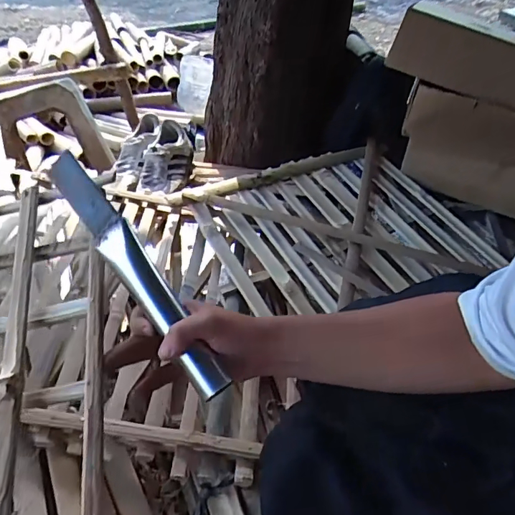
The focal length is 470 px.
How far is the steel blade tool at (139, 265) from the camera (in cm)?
42.2
